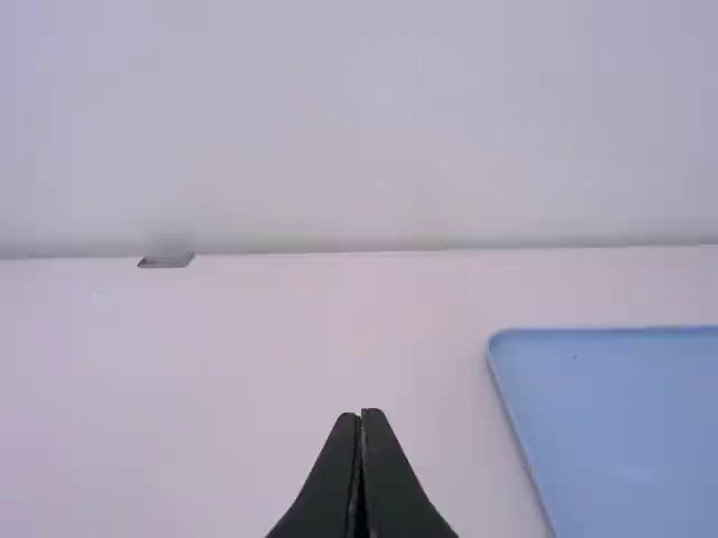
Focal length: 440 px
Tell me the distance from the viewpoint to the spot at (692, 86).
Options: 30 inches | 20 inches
20 inches
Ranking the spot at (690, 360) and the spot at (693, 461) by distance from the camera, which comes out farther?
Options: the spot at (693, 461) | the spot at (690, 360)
the spot at (690, 360)
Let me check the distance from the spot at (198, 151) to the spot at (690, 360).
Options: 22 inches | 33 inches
22 inches
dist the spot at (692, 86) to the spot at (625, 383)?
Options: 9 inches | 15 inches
15 inches
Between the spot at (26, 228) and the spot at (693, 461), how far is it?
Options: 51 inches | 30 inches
30 inches
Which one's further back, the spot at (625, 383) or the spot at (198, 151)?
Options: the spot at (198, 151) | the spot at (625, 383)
the spot at (198, 151)
